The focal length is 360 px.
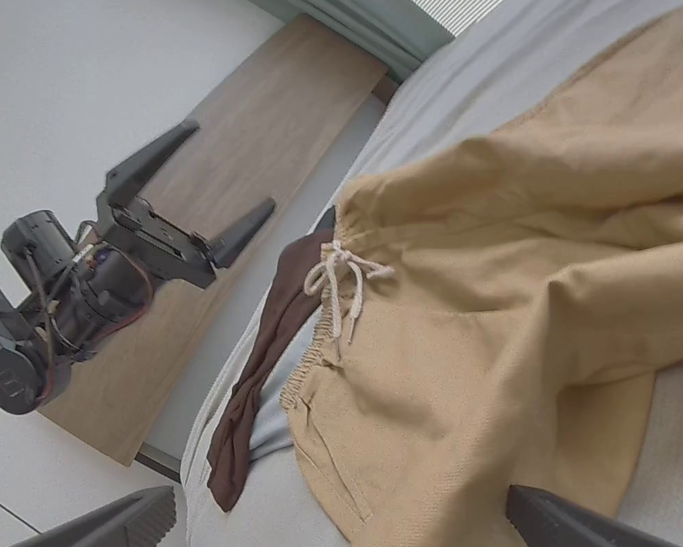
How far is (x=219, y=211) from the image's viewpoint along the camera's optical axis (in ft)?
3.07

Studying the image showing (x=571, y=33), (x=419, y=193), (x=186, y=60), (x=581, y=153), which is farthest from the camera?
(x=186, y=60)

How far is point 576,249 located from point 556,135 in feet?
0.19

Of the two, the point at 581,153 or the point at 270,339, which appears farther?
the point at 270,339

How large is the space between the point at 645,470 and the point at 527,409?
0.06 m

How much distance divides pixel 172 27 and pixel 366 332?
131.4cm

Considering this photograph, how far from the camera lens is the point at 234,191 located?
96.1cm

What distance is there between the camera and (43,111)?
32.67 inches

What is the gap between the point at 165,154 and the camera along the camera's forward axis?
0.679ft

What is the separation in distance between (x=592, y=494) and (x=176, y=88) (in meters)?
1.27

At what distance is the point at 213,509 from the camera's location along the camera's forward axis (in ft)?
1.30

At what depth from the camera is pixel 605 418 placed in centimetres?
11.4

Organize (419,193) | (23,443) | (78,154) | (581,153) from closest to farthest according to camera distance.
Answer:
(581,153) < (419,193) < (23,443) < (78,154)

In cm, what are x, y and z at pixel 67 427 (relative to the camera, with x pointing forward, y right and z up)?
(67.5, -65.9, -35.1)

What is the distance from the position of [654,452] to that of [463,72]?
0.72 m

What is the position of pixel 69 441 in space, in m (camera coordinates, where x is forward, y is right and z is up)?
(0.700, -0.689, -0.405)

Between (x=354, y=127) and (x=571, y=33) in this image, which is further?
(x=354, y=127)

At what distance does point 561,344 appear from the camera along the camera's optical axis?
114 millimetres

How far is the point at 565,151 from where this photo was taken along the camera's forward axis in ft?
0.49

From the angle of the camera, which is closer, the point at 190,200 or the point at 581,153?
the point at 581,153

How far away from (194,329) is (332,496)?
2.372 feet

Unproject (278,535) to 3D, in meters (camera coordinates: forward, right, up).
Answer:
(0.246, -0.052, -0.214)

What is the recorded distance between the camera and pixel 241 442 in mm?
375
